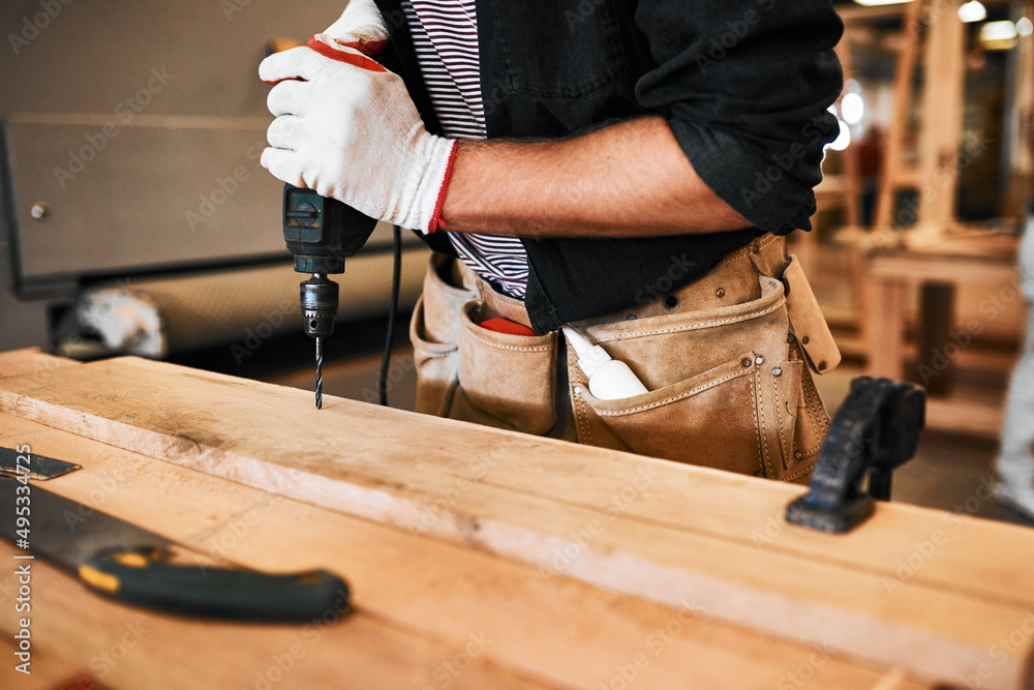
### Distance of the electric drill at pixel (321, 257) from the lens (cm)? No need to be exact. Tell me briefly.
The range from the camera to the electric drill at pixel (321, 257) is 93 centimetres.

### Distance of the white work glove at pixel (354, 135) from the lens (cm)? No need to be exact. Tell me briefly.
The range from the camera to the white work glove at pixel (354, 135) is 87 centimetres.

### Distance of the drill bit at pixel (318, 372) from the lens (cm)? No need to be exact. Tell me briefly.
The range from the camera to the drill bit at pixel (318, 372) is 94 centimetres.

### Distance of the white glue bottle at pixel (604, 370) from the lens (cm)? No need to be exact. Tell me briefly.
The range from the camera to the white glue bottle at pixel (604, 370) is 96 centimetres.

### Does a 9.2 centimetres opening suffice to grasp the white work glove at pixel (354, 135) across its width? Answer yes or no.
no

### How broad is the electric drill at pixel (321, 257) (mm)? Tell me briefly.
Side to side, the width of the electric drill at pixel (321, 257) is about 61 millimetres.

